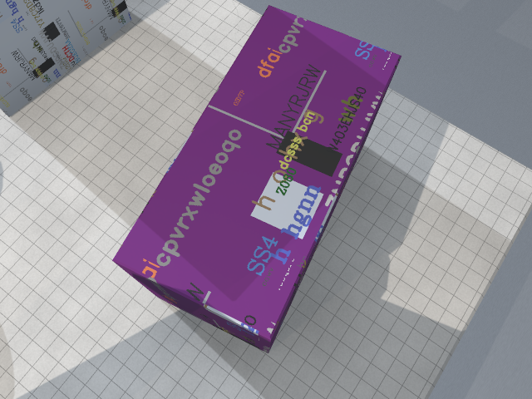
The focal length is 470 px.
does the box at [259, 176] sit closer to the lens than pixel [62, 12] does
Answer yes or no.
yes
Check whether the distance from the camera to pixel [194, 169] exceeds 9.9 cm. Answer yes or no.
yes
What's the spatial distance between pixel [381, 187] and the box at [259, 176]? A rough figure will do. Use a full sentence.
The distance from pixel [381, 187] to the box at [259, 176] is 10 cm.
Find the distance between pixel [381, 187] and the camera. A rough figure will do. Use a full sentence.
Along the camera's viewing axis, pixel [381, 187] is 25 cm out.
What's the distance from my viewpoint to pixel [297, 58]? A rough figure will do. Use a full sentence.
The depth of pixel [297, 58] is 19 cm.
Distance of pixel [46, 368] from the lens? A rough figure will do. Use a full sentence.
Pixel [46, 368] sits 22 cm from the camera.
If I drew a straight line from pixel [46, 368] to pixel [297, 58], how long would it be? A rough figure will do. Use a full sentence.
The estimated distance from pixel [297, 58] to pixel [46, 368] is 18 cm.
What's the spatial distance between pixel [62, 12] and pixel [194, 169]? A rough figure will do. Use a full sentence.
As the crow flies, pixel [62, 12] to pixel [194, 169] is 14 cm.
